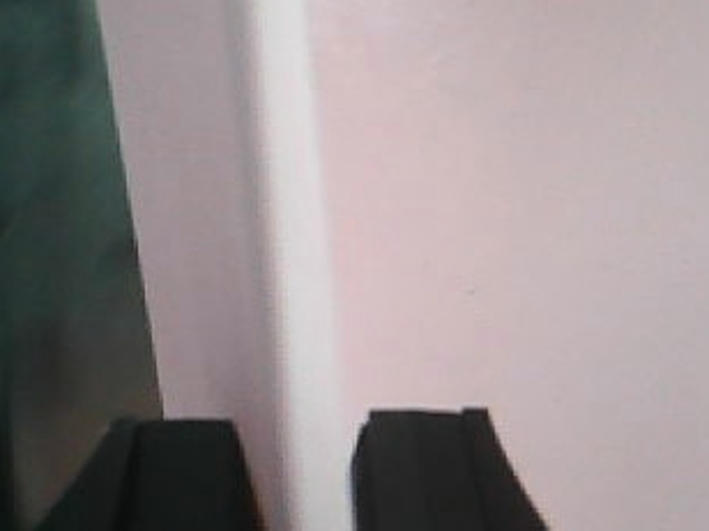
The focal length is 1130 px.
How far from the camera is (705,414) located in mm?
235

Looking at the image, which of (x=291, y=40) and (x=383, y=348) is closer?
(x=291, y=40)

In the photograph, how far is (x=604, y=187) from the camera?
217 millimetres

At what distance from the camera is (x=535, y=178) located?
0.695 ft

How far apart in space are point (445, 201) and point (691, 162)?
0.172 ft

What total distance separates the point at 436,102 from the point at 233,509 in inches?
4.66

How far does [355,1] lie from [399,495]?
11.9 centimetres

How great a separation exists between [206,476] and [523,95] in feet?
0.41

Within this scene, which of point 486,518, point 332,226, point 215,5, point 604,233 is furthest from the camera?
point 604,233

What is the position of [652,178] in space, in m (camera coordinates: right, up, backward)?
(0.057, 0.017, -0.221)

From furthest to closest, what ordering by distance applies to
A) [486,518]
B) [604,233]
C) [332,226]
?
[604,233], [332,226], [486,518]

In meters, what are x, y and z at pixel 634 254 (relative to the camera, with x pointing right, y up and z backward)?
(0.054, 0.002, -0.223)

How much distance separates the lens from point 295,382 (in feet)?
0.33

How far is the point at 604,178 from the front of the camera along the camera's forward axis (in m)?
0.22

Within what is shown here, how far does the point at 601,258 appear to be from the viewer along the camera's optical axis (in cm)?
22.0

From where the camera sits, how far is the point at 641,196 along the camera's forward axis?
8.69 inches

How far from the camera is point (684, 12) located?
217mm

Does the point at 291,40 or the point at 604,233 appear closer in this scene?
the point at 291,40

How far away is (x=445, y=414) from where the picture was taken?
0.11 m

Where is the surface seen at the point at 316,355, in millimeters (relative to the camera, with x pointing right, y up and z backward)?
(-3, -8, -103)

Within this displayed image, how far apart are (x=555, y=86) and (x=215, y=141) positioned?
104 millimetres

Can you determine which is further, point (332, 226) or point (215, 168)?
point (332, 226)
